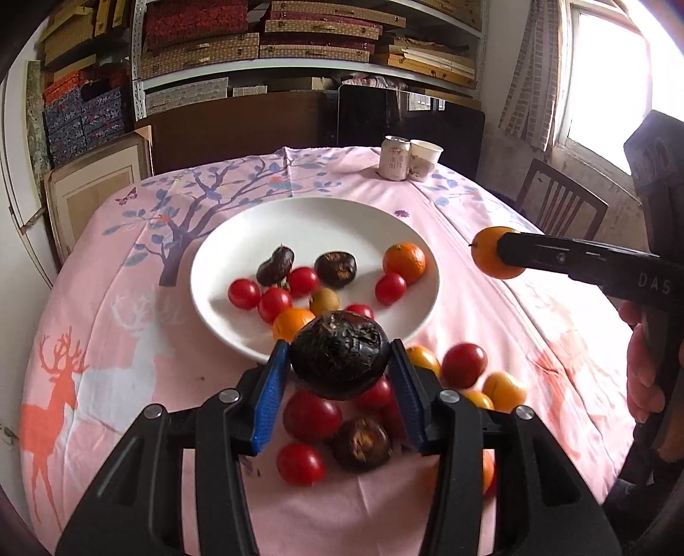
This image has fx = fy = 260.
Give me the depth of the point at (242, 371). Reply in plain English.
Roughly 20.0 centimeters.

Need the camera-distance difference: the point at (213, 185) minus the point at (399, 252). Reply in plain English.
The point at (213, 185) is 20.3 centimeters farther back.

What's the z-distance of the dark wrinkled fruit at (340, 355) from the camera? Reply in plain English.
Around 10.3 centimeters.

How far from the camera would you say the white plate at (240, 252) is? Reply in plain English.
29.4 centimeters from the camera.

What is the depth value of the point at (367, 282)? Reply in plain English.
It's 28.3 centimeters away.

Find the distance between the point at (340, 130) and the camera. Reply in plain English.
Around 107.0 centimeters.

